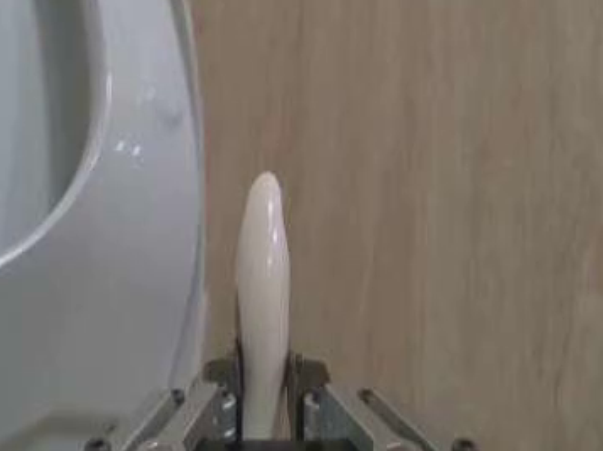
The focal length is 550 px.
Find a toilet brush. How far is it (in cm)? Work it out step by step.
Position in the image: (264, 281)
Edges: (237, 306), (289, 306)
Size in the image = 289 - 237 = 52 px
Physical size ≈ 2.0 cm
Depth = focal length * physical size / size in the image = 550 * 2.0 / 52 = 21.2 cm
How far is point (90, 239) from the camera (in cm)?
28.8
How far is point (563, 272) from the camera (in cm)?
48.8
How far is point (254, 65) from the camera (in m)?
0.765
